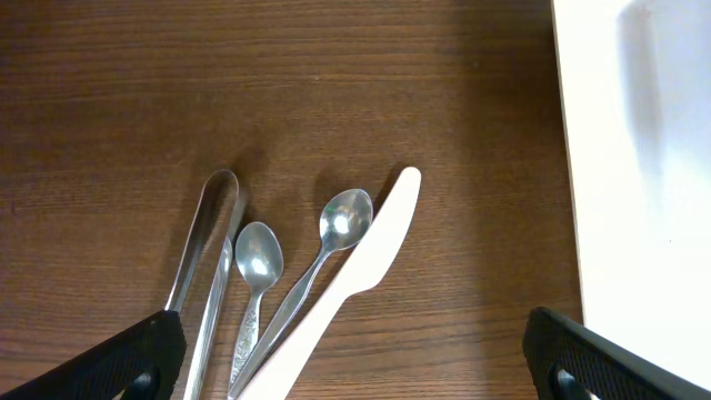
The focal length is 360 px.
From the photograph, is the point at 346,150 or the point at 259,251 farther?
the point at 346,150

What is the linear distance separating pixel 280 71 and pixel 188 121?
6.4 cm

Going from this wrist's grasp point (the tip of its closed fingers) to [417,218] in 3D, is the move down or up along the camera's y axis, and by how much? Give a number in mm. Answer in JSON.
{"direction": "up", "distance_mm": 24}

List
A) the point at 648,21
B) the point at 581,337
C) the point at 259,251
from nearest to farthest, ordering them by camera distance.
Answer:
the point at 581,337
the point at 259,251
the point at 648,21

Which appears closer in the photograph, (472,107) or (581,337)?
(581,337)

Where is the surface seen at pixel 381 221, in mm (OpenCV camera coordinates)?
(15, 12, 210)

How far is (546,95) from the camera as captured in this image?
0.216m

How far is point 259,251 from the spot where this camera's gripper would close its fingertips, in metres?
0.113

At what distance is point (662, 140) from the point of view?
0.210m

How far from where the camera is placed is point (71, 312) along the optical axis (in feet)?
0.696

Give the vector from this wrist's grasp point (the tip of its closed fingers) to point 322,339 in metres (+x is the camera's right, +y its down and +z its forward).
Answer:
(-0.018, 0.046, 0.112)

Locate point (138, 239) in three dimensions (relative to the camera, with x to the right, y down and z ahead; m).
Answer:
(-0.130, 0.023, 0.215)

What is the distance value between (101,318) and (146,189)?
80mm

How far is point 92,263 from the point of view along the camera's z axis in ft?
0.703

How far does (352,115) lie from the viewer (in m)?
0.218

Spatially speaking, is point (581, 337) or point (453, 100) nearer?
point (581, 337)

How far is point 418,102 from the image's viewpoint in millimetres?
217

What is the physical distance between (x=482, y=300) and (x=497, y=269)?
20mm

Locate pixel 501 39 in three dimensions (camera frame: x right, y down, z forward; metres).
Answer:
(0.089, -0.099, 0.219)

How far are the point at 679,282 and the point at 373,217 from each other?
17.8 centimetres

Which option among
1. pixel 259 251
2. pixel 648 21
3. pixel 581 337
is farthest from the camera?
pixel 648 21

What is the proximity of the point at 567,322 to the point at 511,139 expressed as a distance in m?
0.155

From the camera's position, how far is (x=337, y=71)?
0.722ft

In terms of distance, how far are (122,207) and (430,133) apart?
0.626 ft

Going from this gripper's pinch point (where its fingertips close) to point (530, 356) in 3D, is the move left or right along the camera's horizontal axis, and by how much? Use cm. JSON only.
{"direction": "right", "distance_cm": 4.7}

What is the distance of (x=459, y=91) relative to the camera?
0.713 feet

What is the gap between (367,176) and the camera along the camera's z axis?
0.214 meters
